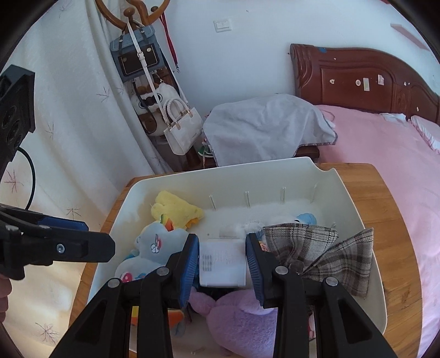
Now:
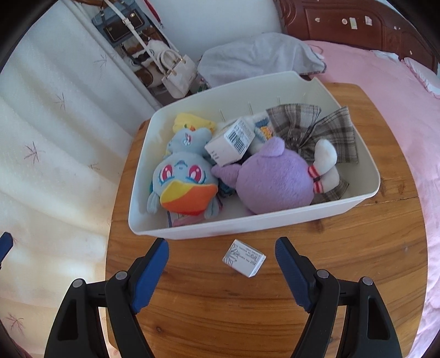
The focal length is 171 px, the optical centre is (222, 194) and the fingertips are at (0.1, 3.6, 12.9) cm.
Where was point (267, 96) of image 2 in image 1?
[269, 187]
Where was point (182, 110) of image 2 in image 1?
[166, 187]
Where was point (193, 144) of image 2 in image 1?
[162, 253]
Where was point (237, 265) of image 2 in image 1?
out of view
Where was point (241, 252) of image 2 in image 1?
out of view
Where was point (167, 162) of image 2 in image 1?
[129, 267]
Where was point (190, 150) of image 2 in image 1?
[157, 260]
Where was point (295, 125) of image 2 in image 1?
[299, 256]
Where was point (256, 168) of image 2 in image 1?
[231, 323]
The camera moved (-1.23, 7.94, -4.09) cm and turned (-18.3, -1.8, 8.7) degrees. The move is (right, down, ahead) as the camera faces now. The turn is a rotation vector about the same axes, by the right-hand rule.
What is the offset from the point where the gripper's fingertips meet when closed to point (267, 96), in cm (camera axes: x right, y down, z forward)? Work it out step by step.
Match in image 1: (269, 187)
Lens distortion: too large to triangulate
Depth ≈ 26.1 cm
Right of the camera ≈ 8.0 cm
Down from the camera ≈ -17.5 cm
Offset = (right, down, depth) − fingertips = (8.0, -17.5, 26.1) − (0.1, 3.6, 12.9) = (7.9, -21.1, 13.2) cm
Between the fingers? no
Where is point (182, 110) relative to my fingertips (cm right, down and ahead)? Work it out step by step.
Match in image 1: (166, 187)
Lens distortion: too large to triangulate
Depth ≈ 28.4 cm
Right of the camera ≈ -7.4 cm
Down from the camera ≈ -15.8 cm
Offset = (right, down, depth) − fingertips = (-7.4, -15.8, 28.4) − (0.1, 3.6, 12.9) = (-7.5, -19.4, 15.5) cm
Between the fingers? no
